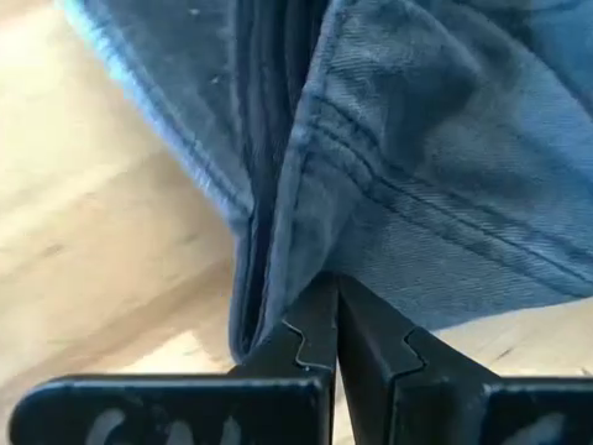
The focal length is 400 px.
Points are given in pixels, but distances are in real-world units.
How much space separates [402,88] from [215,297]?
0.08 m

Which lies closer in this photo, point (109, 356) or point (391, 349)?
point (391, 349)

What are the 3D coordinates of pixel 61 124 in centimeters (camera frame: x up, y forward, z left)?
(2.5, 10.0, 5.9)

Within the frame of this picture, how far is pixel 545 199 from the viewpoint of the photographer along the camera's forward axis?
118 millimetres

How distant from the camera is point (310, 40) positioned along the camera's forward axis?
0.353 feet

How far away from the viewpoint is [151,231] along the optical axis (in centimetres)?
10.6

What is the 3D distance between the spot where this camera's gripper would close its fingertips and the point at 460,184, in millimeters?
47

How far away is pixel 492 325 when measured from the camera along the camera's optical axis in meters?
0.12

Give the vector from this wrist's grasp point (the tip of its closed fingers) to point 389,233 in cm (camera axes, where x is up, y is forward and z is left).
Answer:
(1.7, 0.4, -1.4)

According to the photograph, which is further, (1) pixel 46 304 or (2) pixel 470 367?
(1) pixel 46 304

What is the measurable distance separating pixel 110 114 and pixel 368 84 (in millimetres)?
67

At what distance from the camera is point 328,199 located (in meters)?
0.11

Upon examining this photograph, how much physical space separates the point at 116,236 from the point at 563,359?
0.14 metres

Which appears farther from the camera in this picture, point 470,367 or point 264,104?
point 264,104

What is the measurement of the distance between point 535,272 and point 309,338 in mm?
87

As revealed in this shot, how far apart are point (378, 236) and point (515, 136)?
5.0 cm

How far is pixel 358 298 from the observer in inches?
3.48

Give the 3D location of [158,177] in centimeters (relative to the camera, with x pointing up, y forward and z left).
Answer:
(1.2, 10.5, 3.6)

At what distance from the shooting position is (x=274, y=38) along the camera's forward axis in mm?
105

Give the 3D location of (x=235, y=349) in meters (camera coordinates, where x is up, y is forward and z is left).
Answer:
(-0.034, 0.107, 0.016)

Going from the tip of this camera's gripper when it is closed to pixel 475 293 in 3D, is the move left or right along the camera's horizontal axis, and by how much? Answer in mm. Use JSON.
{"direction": "right", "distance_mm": 41}

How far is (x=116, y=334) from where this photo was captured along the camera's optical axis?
106 mm

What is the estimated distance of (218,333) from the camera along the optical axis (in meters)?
0.11

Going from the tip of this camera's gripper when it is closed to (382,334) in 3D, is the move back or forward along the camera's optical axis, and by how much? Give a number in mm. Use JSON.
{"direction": "back", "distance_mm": 38}

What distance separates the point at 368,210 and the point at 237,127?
0.04m
